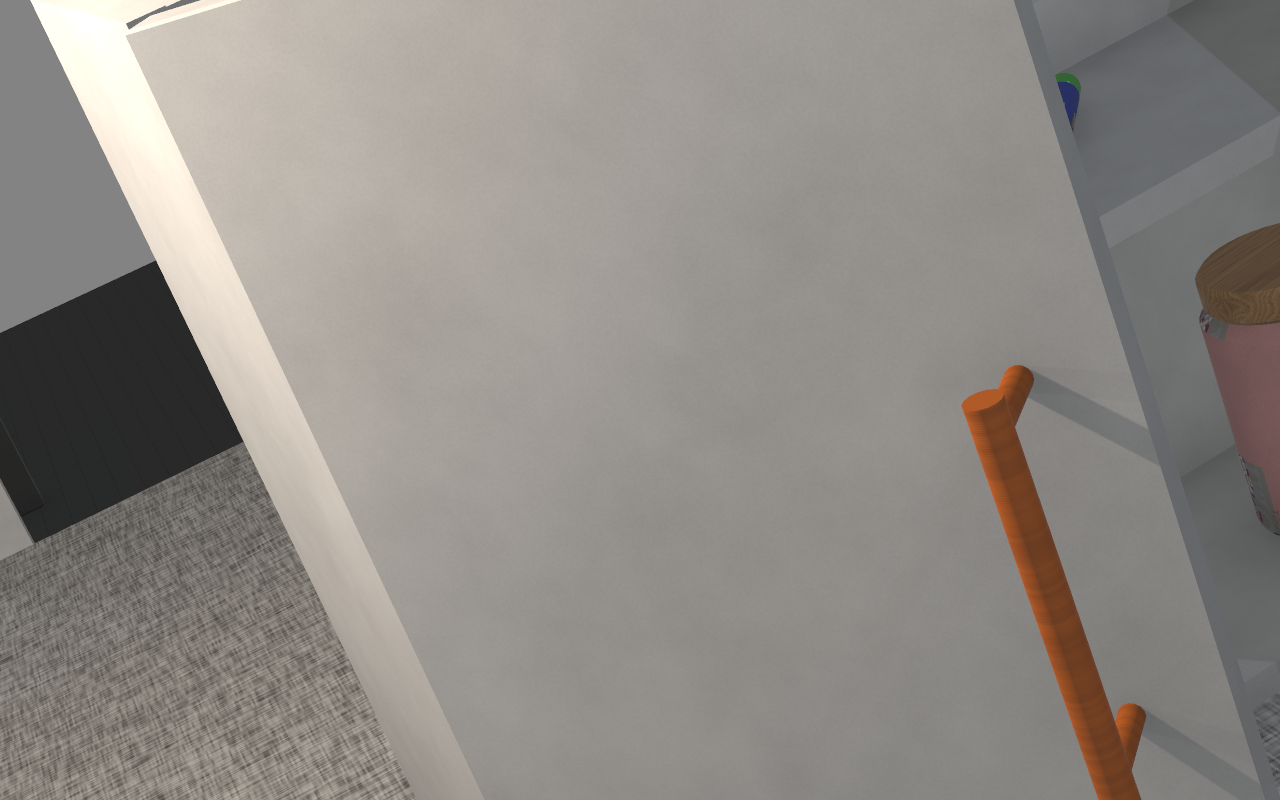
camera depth of the spot at pixel (397,791): 107.3cm.
lens-to-spot at pixel (226,718) distance: 121.1cm.
depth at the spot at pixel (390,696): 83.7cm.
distance from camera to the spot at pixel (521,97): 60.6cm.
the spot at pixel (390,696) to the spot at pixel (397,791) straight line: 24.8cm.
